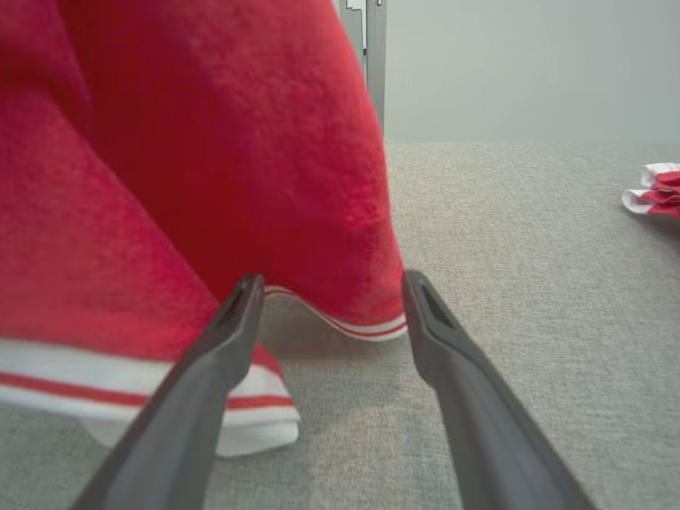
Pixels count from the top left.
Quick one: depth of the point at (452, 234)? (Unit: cm)
22.8 cm
please estimate depth for the point at (228, 458)
(Unit: cm)
13.4 cm
Estimate depth: the point at (522, 238). (Unit: cm)
22.2 cm
Of the two, the point at (545, 265) and the point at (32, 437), which one is farther back?
the point at (545, 265)
